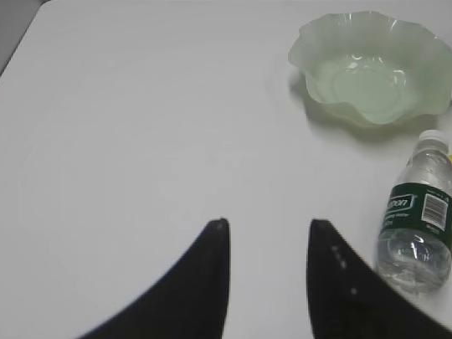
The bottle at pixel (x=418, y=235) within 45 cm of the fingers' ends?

Yes.

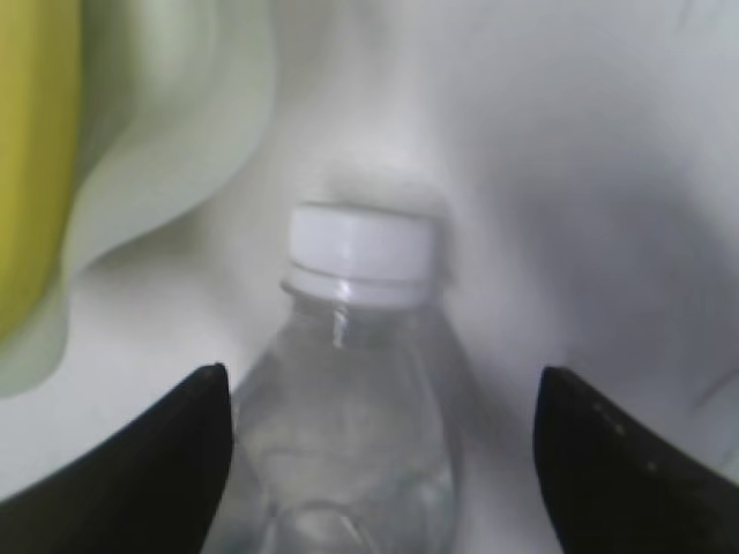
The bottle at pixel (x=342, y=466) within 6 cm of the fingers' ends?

Yes.

